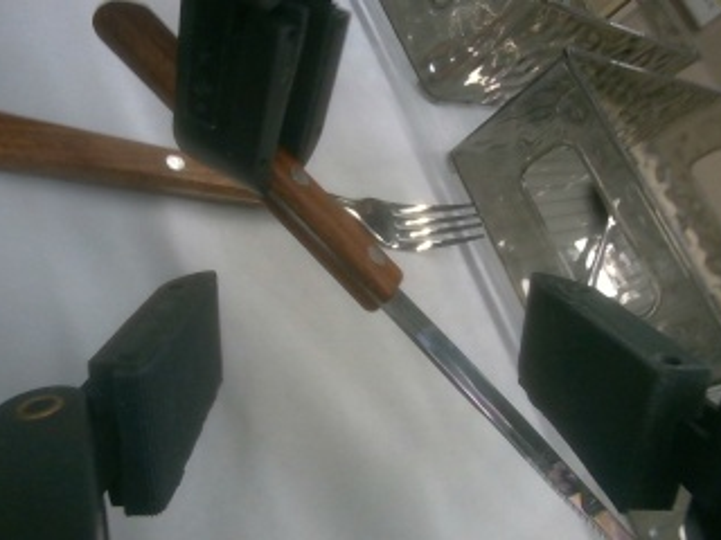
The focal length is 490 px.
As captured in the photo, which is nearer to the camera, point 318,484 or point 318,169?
point 318,484

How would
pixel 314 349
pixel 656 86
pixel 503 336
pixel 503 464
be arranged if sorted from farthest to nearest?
pixel 656 86, pixel 503 336, pixel 503 464, pixel 314 349

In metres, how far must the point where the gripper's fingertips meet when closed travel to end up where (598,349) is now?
0.049

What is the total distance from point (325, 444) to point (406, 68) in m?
0.220

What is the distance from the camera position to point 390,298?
12.1 centimetres

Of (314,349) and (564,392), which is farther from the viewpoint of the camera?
(314,349)

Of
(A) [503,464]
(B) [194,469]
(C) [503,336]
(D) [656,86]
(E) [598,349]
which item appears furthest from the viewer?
(D) [656,86]

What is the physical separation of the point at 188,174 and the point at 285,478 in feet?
0.331

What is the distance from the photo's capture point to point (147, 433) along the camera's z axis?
0.063 metres

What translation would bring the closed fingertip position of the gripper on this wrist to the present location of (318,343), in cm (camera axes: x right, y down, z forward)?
(-1.6, 2.0, 6.3)

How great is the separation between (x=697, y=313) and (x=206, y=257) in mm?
187

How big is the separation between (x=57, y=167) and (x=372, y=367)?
0.124 m

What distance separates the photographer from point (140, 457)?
64 millimetres

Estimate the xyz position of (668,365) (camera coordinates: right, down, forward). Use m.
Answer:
(0.042, 0.013, 0.069)

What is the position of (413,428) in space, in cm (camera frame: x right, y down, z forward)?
(1.9, 6.0, 18.5)

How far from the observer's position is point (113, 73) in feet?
0.559

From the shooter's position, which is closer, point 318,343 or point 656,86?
point 318,343

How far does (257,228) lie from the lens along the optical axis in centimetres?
18.0

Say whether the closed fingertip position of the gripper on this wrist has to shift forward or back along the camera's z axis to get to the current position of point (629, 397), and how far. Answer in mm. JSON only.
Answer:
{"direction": "back", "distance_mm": 39}

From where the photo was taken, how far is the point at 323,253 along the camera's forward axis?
4.69 inches

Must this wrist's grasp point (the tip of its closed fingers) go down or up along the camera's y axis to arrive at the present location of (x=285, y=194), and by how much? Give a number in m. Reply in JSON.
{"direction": "up", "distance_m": 0.025}

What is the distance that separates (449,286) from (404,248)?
0.095 feet

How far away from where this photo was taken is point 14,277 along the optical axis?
0.126 m

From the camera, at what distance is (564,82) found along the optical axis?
0.718 feet

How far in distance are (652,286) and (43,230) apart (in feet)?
0.736

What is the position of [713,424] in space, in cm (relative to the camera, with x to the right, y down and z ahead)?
(4.7, 2.0, 6.8)

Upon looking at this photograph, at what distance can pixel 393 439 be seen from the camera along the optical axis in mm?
178
